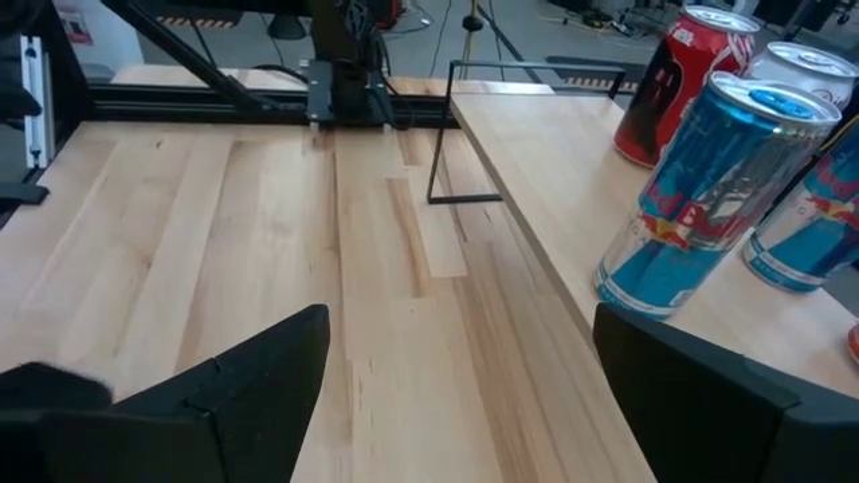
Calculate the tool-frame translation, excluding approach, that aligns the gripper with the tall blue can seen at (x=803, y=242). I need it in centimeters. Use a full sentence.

The sideways and vertical offset from the gripper's axis to the tall blue can seen at (x=803, y=242) is 23.5 centimeters right and 4.2 centimeters down.

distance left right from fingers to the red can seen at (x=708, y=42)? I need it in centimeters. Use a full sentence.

The side offset from the fingertips to the red can seen at (x=708, y=42) works out to 19.8 centimeters right.

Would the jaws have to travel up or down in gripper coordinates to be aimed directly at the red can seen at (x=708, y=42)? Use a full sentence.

In the gripper's frame, the vertical direction toward the red can seen at (x=708, y=42) is up.

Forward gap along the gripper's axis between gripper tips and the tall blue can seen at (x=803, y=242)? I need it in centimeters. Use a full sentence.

The tall blue can seen at (x=803, y=242) lies ahead of the gripper tips, along the gripper axis, by 16.8 centimeters.

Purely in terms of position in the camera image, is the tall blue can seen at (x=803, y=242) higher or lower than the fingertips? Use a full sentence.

The tall blue can seen at (x=803, y=242) is higher in the camera image.

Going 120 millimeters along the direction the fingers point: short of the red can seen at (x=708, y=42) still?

yep

